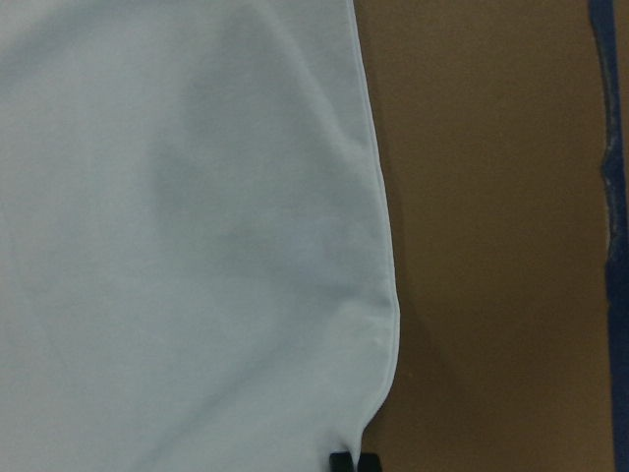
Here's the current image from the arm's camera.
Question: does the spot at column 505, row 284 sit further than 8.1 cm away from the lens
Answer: yep

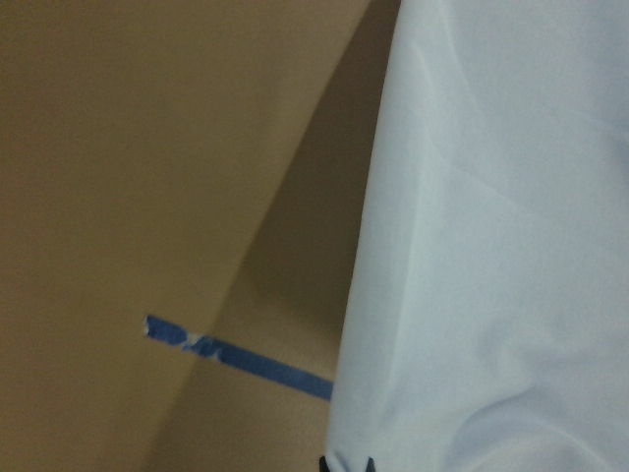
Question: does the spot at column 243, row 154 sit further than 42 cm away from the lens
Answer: nope

